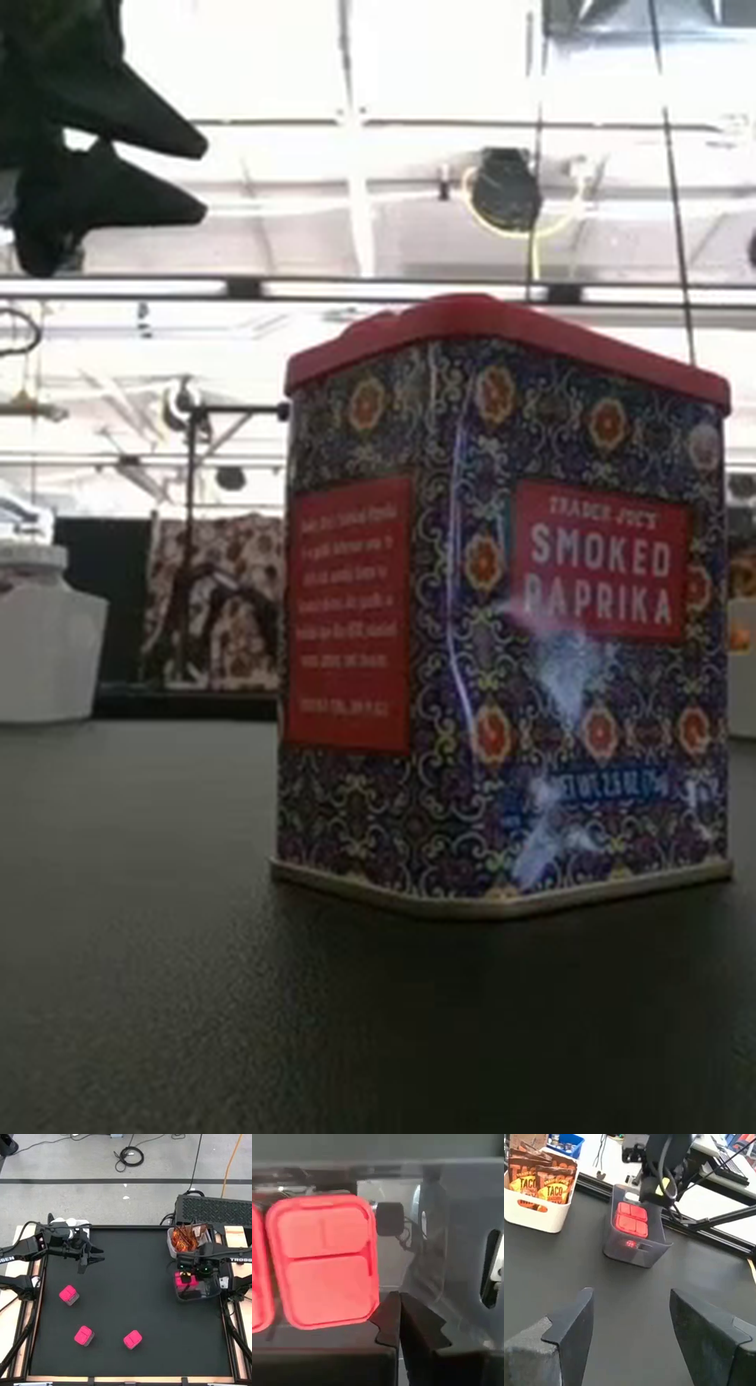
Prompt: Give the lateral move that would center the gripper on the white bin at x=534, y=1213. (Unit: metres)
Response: 0.16 left

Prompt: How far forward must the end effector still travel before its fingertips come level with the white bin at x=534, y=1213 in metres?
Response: 0.35

